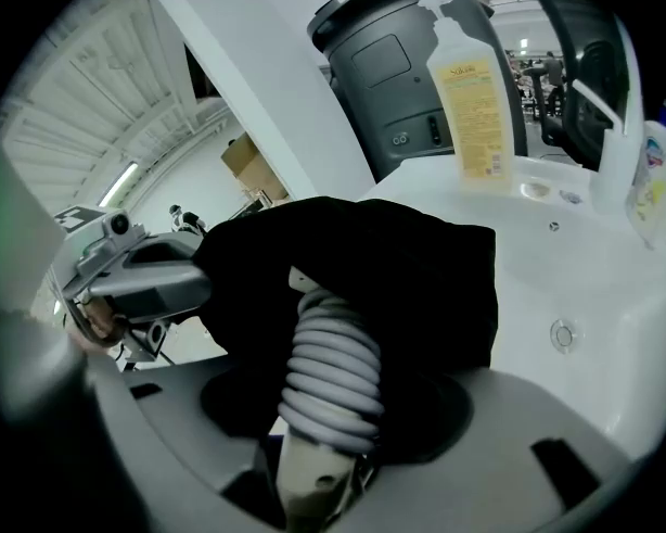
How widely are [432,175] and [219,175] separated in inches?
146.58

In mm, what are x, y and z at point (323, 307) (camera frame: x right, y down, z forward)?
(-5, 21, 83)

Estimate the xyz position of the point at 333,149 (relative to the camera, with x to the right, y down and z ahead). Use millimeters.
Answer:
(1, -378, 460)

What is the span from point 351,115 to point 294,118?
244 mm

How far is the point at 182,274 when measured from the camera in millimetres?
72

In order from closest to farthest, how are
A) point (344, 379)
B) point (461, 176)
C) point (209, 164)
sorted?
1. point (344, 379)
2. point (461, 176)
3. point (209, 164)

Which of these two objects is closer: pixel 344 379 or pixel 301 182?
pixel 344 379

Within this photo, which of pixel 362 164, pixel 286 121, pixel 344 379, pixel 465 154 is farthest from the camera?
pixel 362 164

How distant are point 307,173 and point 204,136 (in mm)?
3693

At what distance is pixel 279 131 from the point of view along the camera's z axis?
0.366m

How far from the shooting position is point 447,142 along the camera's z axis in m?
0.354

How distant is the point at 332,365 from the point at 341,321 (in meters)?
0.020

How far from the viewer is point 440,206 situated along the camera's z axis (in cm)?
25.9

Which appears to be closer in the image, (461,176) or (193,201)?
(461,176)

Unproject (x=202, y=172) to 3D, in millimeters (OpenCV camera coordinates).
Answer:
(-2547, -1822, 2418)

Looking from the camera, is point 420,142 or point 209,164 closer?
point 420,142

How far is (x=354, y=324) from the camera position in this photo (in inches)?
3.04

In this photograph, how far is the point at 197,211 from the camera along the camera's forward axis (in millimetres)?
2619

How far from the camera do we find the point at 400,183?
33.5 centimetres

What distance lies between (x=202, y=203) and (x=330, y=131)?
3.476 metres

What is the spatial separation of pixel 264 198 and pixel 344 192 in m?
0.557

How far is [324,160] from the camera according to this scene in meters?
0.460

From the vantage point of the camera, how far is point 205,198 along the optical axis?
8.588ft
